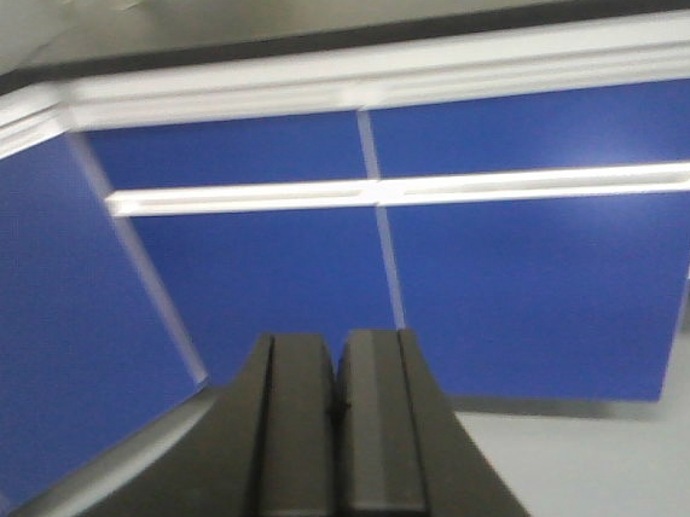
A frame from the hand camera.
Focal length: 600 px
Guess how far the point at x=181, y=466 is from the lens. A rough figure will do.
3 in

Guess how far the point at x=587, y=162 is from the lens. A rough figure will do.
27 in

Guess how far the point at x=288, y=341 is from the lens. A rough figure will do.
5 in

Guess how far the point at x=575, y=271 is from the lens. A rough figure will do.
32 in

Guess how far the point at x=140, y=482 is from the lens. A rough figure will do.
3 in

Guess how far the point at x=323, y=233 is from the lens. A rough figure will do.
33 in

